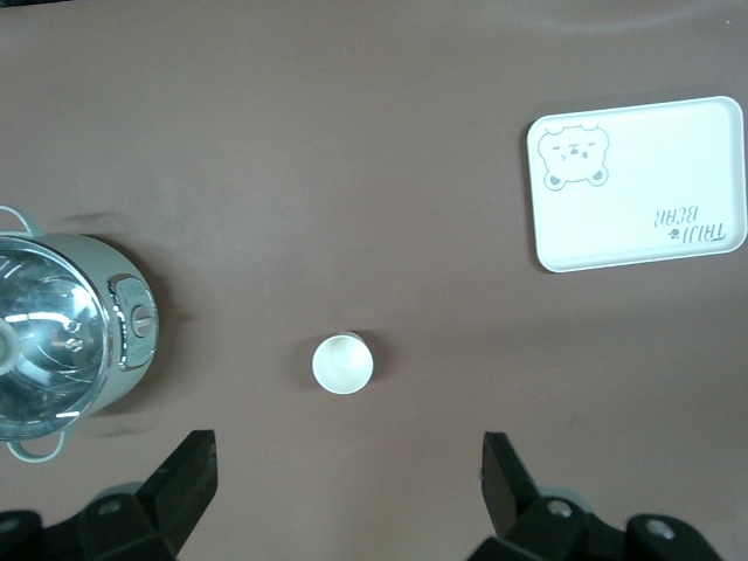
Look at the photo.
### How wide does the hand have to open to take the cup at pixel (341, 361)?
7.7 cm

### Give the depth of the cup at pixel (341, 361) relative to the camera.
58.3 cm

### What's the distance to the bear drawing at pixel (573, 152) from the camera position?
64.2 cm

